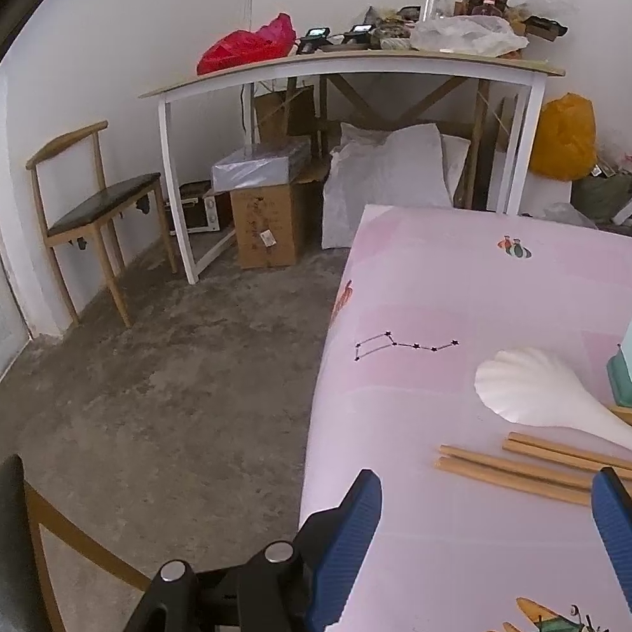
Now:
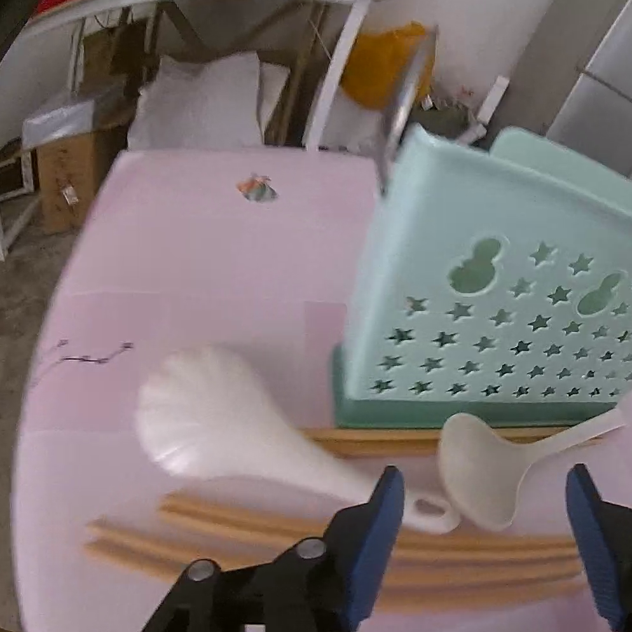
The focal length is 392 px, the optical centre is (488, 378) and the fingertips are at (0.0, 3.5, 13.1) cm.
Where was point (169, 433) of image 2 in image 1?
[507, 396]
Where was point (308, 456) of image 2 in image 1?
[610, 416]
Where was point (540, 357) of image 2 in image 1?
out of view
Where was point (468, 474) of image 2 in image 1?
out of view
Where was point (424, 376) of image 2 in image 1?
out of view
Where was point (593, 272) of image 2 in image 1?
out of view
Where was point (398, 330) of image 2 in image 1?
out of view
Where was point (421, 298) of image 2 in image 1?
out of view
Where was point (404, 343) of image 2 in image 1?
out of view
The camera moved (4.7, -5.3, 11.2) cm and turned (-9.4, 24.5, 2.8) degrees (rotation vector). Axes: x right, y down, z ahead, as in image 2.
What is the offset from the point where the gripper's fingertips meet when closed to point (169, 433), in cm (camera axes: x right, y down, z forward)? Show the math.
In image 1: (507, 396)
Lens distortion: too large to triangulate
Depth ≈ 12.9 cm
Right of the camera ≈ -14.1 cm
Down from the camera ≈ 2.4 cm
From the fingertips = (right, down, depth) − fingertips = (-14.1, 2.4, 12.9) − (0.0, 3.5, 13.1) = (-14.1, -1.1, -0.2) cm
Between the fingers? no
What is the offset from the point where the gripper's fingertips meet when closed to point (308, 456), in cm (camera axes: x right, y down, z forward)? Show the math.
In image 1: (610, 416)
Lens distortion: too large to triangulate
Depth ≈ 15.5 cm
Right of the camera ≈ -7.8 cm
Down from the camera ≈ 3.4 cm
From the fingertips = (right, down, depth) − fingertips = (-7.8, 3.4, 15.5) − (0.0, 3.5, 13.1) = (-7.8, -0.1, 2.4) cm
Between the fingers? no
